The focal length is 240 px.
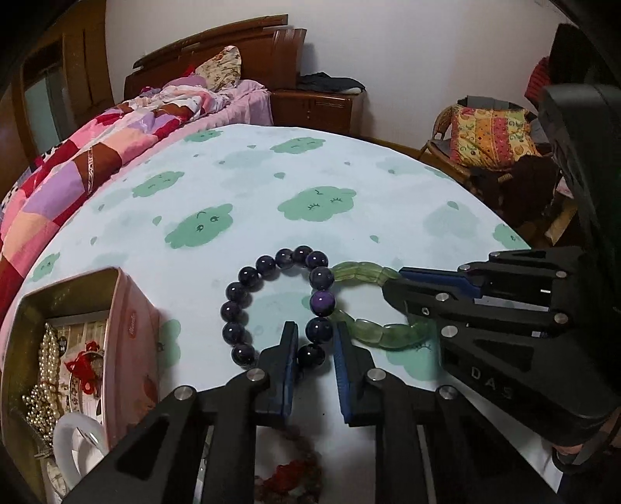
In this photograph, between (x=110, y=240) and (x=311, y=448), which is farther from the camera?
(x=110, y=240)

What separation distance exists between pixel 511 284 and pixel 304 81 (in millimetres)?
1687

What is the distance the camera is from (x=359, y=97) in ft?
3.923

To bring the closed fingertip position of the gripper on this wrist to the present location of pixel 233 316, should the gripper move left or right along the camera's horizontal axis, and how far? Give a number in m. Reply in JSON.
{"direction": "left", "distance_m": 0.047}

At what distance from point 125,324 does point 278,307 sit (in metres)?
0.092

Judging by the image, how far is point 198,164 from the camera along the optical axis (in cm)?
25.0

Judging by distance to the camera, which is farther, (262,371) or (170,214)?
(170,214)

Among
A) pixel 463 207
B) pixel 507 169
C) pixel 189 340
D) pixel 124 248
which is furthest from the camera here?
pixel 507 169

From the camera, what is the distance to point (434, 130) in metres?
0.873

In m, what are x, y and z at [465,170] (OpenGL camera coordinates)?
(0.571, 0.364, -0.712)

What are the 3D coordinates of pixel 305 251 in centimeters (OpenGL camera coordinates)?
(-0.5, 1.0, -15.6)

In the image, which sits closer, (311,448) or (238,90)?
(311,448)

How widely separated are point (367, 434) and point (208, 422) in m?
0.078

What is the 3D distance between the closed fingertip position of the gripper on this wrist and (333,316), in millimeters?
14

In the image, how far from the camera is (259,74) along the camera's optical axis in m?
1.178

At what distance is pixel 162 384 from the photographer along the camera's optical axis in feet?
0.352

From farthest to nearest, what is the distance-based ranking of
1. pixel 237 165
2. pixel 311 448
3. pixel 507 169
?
pixel 507 169, pixel 237 165, pixel 311 448

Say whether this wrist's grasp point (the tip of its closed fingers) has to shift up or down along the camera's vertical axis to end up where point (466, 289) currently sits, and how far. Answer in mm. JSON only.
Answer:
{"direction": "up", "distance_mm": 22}

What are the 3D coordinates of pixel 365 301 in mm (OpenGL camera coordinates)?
(33, -22, -147)

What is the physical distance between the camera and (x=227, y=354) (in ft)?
0.406

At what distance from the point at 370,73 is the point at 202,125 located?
3.849 feet

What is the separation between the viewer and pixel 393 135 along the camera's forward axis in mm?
1508

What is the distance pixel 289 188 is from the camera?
0.714 ft

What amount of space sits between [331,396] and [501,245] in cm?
19.4

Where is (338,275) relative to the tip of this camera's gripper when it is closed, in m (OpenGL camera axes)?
(0.016, 0.030, -0.018)

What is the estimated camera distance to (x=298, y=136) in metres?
0.291
